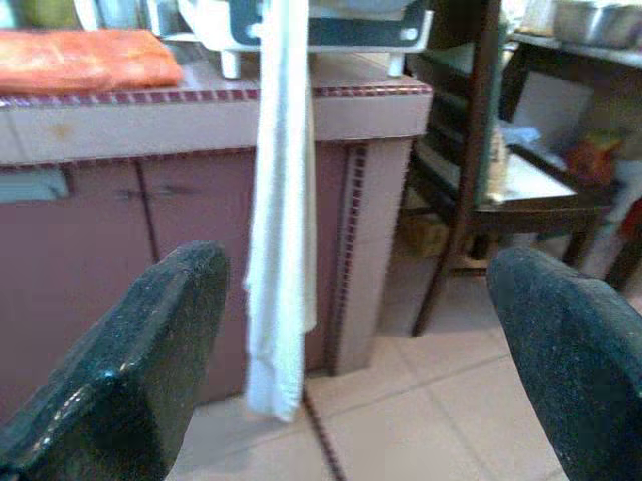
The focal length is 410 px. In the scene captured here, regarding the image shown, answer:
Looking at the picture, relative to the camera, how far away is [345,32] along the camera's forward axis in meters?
0.558

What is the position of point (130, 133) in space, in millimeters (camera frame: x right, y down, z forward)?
(-238, -128, 506)

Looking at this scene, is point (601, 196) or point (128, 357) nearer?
point (128, 357)

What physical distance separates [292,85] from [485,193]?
0.578 metres

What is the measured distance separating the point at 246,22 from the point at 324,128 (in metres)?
0.172

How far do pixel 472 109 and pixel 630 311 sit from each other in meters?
0.768

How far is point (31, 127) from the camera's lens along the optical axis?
46.8 cm

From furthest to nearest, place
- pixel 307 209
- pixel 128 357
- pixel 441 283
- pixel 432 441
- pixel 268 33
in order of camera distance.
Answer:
pixel 441 283
pixel 432 441
pixel 307 209
pixel 268 33
pixel 128 357

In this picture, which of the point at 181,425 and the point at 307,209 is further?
the point at 307,209

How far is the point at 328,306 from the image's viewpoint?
0.914m

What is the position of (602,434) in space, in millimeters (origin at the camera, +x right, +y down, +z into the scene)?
(46, 32, 65)

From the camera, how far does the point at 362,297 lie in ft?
2.931

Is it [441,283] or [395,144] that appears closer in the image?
[395,144]

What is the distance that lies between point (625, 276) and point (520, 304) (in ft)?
4.113

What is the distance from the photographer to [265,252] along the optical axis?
24.76 inches

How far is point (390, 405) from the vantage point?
96.2 centimetres

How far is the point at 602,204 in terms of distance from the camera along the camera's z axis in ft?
3.025

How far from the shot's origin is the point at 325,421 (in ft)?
3.055

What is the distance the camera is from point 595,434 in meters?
0.066

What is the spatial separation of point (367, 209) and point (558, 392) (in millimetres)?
686

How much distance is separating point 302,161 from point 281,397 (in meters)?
0.487

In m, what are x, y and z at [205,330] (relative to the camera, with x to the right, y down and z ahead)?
(-0.024, 0.020, 0.085)

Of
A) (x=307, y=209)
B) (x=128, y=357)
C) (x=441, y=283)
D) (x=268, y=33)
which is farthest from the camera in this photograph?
(x=441, y=283)
